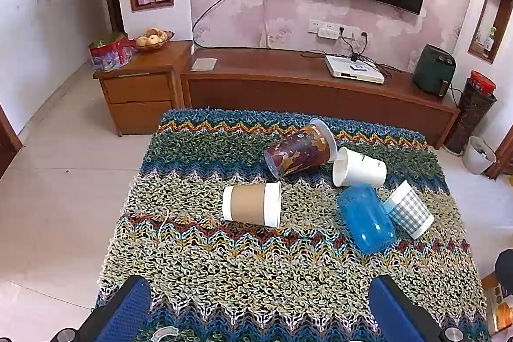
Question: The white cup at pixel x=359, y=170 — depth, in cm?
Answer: About 43.9 cm

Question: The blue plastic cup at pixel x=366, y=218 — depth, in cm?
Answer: About 38.6 cm

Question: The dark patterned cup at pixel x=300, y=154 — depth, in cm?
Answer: About 45.6 cm

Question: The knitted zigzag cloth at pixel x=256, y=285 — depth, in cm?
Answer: About 37.1 cm

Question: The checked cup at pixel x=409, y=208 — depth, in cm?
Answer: About 39.2 cm

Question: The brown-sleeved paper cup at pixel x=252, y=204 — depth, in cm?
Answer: About 38.8 cm

